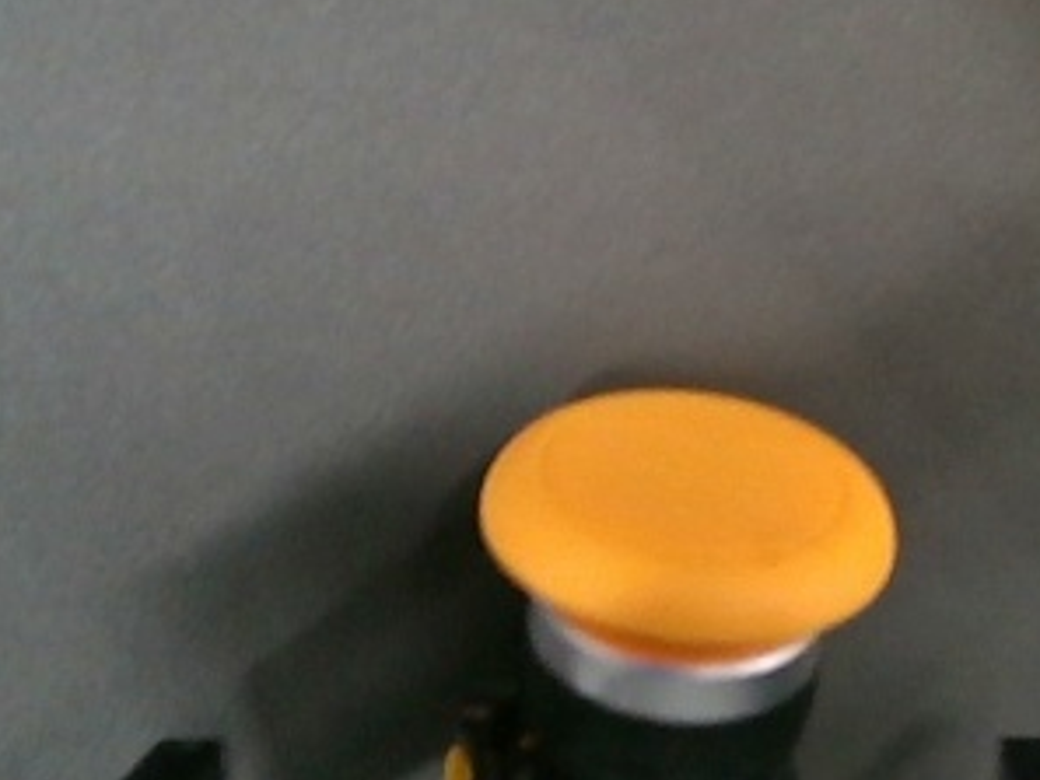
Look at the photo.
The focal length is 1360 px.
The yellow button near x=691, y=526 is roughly 3.5 centimeters across.
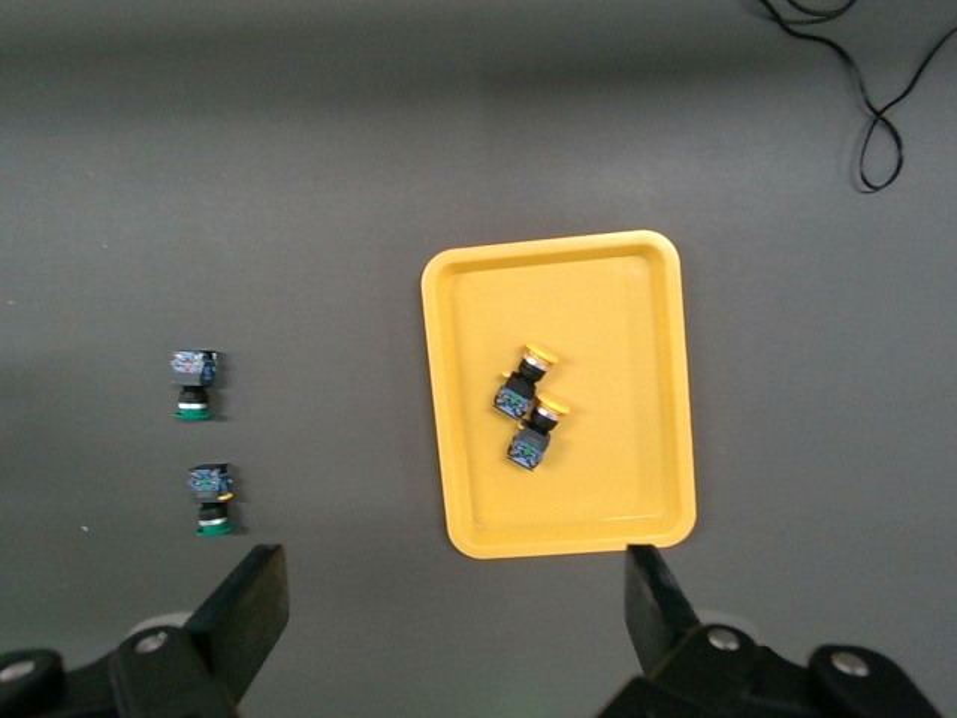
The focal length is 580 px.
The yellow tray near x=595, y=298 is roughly 26.8 centimeters across.
